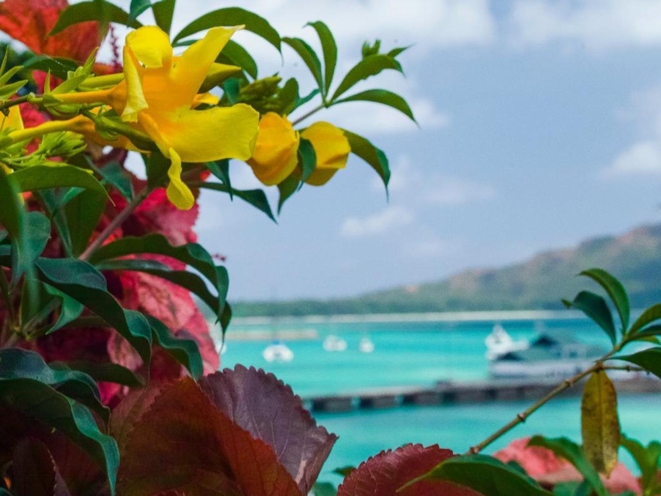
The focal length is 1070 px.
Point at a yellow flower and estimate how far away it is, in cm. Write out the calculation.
Location: (172, 103)
Edge pixels: (126, 37), (236, 159)
Size in pixels = √((236 − 126)² + (159 − 37)²) = 164 px
Actual size ≈ 6.6 cm
Distance from the camera = focal length × actual size ÷ size in pixels = 1070 × 6.6 ÷ 164 = 43.1 cm
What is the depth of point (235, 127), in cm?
43.1
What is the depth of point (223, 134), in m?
0.431
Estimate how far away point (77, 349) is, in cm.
46.5
